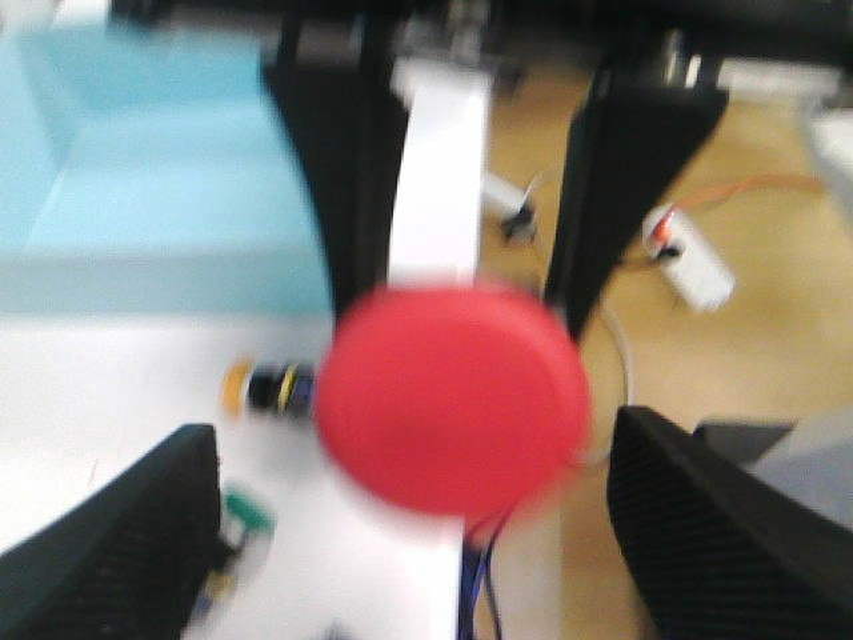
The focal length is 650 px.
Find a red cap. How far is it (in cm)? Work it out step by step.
Position in the image: (453, 396)
Edge pixels: (409, 511), (505, 287)
Apparent span = sqrt((505 - 409)^2 + (511 - 287)^2) = 244 px
Actual span ≈ 3.3 cm
Distance from the camera = focal length * actual span / apparent span = 650 * 3.3 / 244 = 8.8 cm
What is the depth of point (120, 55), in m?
0.545
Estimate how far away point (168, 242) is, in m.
0.498
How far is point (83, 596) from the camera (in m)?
0.067
